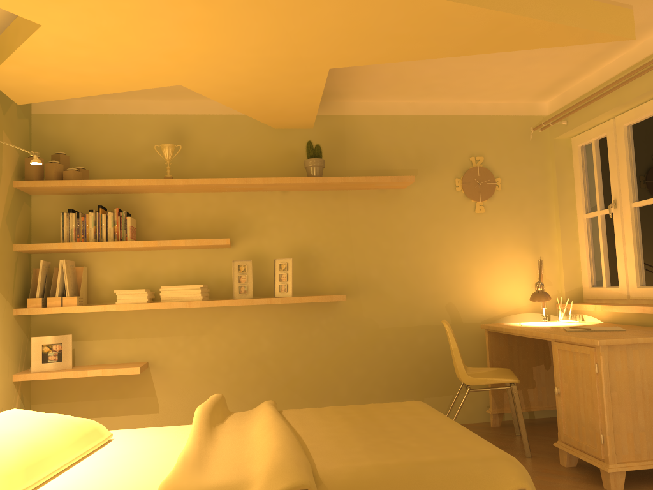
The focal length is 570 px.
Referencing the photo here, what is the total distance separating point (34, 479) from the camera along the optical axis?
6.23ft

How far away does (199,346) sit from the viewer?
3.91m

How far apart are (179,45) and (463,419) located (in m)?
3.15

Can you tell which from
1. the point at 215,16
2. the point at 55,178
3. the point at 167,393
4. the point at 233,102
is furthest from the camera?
the point at 167,393

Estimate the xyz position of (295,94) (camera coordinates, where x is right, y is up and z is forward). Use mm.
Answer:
(-180, 876, 3297)

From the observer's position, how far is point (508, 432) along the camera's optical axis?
12.6 feet

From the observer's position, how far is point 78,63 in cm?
274

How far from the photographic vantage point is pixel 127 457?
2.23 metres

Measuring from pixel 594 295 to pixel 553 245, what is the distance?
0.48 metres

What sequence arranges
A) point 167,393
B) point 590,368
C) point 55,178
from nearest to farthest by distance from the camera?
point 590,368 < point 55,178 < point 167,393

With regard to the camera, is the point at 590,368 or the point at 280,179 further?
the point at 280,179

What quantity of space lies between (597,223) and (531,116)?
971 millimetres

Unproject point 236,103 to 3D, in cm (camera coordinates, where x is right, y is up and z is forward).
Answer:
(-54, 85, 340)

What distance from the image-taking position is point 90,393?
12.4ft

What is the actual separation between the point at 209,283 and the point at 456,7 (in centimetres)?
246

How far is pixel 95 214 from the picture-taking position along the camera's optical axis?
3.67m

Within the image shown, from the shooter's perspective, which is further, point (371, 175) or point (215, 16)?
point (371, 175)

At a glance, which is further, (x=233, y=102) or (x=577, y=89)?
(x=577, y=89)

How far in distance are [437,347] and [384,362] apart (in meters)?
0.41

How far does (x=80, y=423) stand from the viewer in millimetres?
2351

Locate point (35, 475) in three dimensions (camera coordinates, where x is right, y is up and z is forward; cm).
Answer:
(-99, -78, 192)

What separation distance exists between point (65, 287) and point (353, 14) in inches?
99.7

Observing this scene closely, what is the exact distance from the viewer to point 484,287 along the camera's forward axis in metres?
4.23
